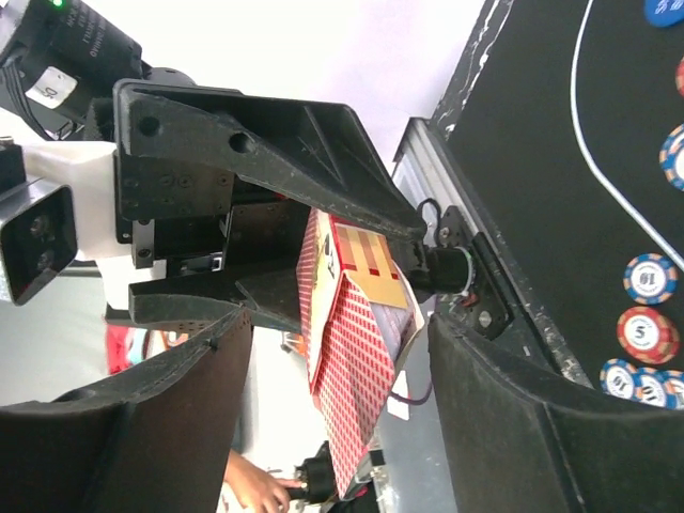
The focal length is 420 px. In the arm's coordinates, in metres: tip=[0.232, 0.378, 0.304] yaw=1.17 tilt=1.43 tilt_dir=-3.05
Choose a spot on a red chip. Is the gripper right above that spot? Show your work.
Red chip: at (647, 333)
Spot straight below the gripper: (340, 316)
Error right in the picture ≈ -0.096 m, after correcting for the viewing angle (in raw pixels, the point is right of the landing spot)
Error up in the picture ≈ -0.002 m
Picture right, in the arm's axes = (cos(yaw), sin(yaw)) = (cos(1.17), sin(1.17)) = (0.390, 0.921)
Picture up, in the arm's axes = (-sin(yaw), cos(yaw)) = (-0.921, 0.390)
Move = error right × picture right + error up × picture up = -0.096 × (0.390, 0.921) + (-0.002) × (-0.921, 0.390) = (-0.036, -0.089) m
Target = tip + move = (0.232, 0.378) + (-0.036, -0.089) = (0.196, 0.289) m
Length of the move = √((-0.036)² + (-0.089)²) = 0.096 m
Lined up (within 0.02 m)? 0.096 ≥ 0.02, so no
